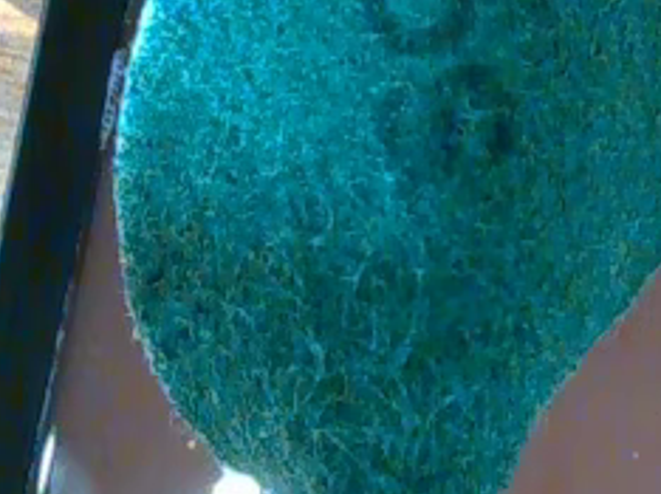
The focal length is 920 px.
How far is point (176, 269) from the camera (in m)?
0.077
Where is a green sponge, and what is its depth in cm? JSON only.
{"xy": [450, 105], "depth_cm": 7.5}
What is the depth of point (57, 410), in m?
0.232
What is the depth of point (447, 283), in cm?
7.3
